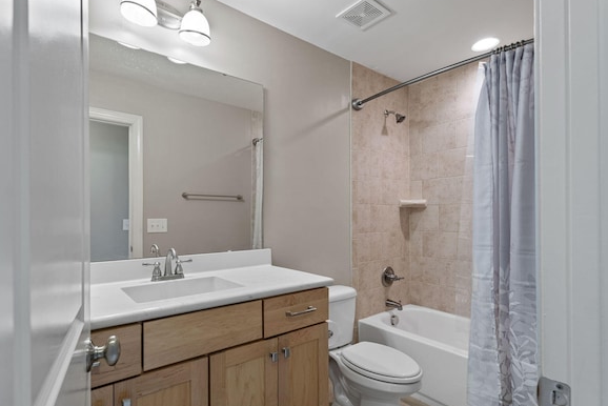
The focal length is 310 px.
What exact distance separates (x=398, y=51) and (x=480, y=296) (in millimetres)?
1720

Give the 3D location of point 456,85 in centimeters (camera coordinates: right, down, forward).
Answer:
(122, -94, 253)

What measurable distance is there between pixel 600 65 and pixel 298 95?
174cm

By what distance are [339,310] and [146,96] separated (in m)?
1.61

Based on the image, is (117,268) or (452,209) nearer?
(117,268)

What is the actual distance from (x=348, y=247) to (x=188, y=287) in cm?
123

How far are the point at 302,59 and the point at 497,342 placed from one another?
2030 mm

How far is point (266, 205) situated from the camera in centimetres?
186

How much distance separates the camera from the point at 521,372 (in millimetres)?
1526

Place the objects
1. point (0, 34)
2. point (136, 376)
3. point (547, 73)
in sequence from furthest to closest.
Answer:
point (136, 376), point (547, 73), point (0, 34)

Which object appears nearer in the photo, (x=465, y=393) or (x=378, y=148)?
(x=465, y=393)

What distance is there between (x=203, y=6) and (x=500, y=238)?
201cm

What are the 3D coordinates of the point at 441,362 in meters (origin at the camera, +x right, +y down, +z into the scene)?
(0.86, 1.01, 1.96)

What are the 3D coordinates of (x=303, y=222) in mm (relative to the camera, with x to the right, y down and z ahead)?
(-5, 131, 2044)

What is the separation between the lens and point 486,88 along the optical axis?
1.77 metres

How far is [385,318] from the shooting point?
2.45 metres

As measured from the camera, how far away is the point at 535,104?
0.52 metres

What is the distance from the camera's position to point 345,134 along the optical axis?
232 cm

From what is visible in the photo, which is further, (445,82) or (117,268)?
(445,82)

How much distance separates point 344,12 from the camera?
1.81 m

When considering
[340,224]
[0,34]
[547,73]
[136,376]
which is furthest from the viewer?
[340,224]

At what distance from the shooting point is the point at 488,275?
1.67 metres

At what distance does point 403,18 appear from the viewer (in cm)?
189
